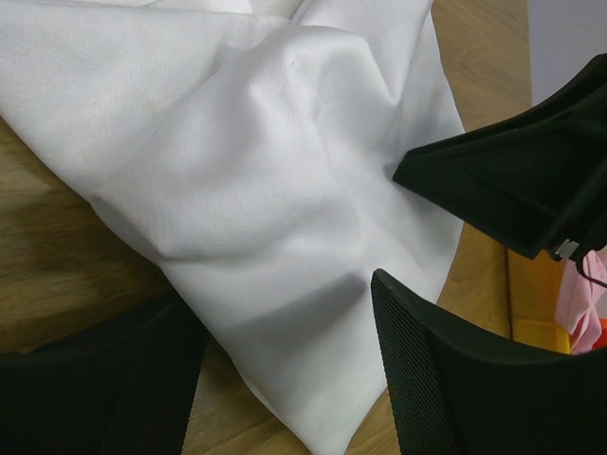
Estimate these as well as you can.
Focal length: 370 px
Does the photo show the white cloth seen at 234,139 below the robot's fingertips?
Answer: no
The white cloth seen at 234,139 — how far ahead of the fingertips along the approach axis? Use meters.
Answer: 0.008 meters
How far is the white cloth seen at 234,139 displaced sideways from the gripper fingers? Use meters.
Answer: left by 0.014 meters
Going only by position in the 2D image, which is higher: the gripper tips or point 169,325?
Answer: the gripper tips
